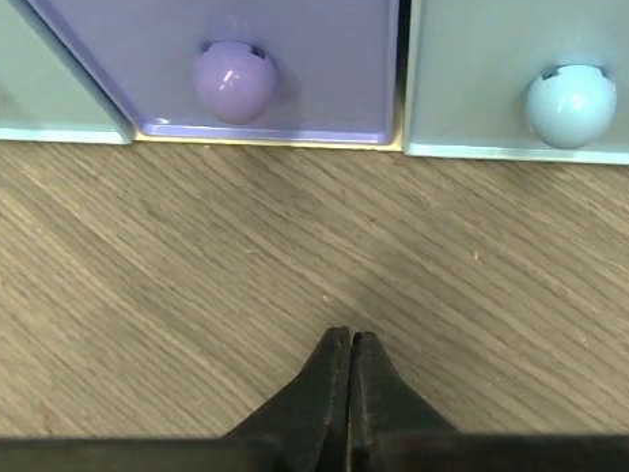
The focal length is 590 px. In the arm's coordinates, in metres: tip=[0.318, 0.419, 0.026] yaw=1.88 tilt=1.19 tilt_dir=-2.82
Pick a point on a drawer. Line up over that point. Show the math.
Drawer: pixel (228, 33)
Where the gripper would land: (349, 349)
Error right in the picture: about -0.022 m
Error up in the picture: about 0.054 m
Picture right, in the arm's axes = (cos(yaw), sin(yaw)) = (cos(1.88), sin(1.88)) = (-0.304, 0.953)
Picture up, in the arm's axes = (-sin(yaw), cos(yaw)) = (-0.953, -0.304)
Move = error right * picture right + error up * picture up = -0.022 * (-0.304, 0.953) + 0.054 * (-0.953, -0.304) = (-0.045, -0.037) m
Target = tip + move = (0.318, 0.419) + (-0.045, -0.037) = (0.273, 0.382) m
Length of the move = sqrt((-0.045)^2 + (-0.037)^2) = 0.058 m
Lined up to begin with (within 0.02 m)? 0.058 >= 0.02, so no
